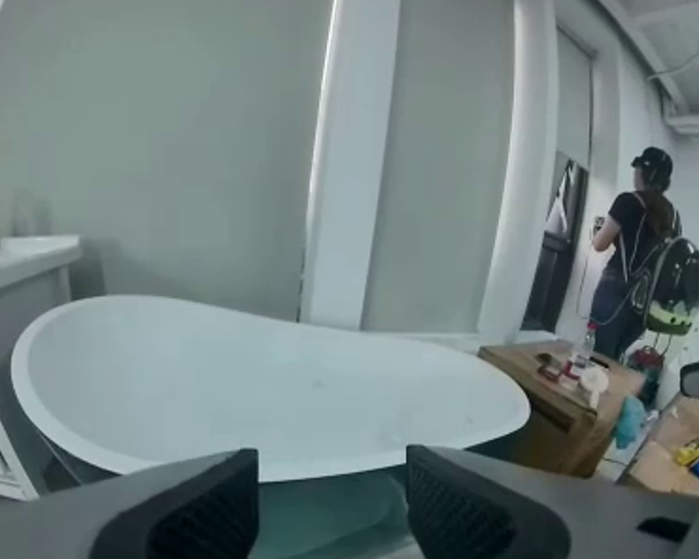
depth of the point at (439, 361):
102.0 centimetres
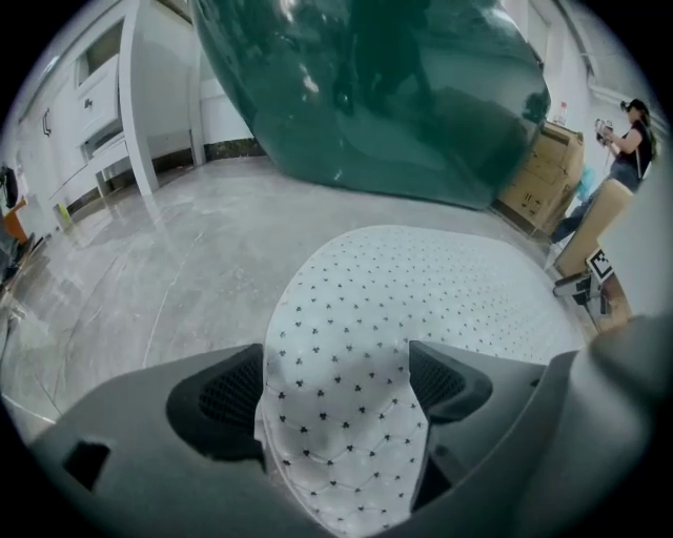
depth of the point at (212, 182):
34.5 centimetres
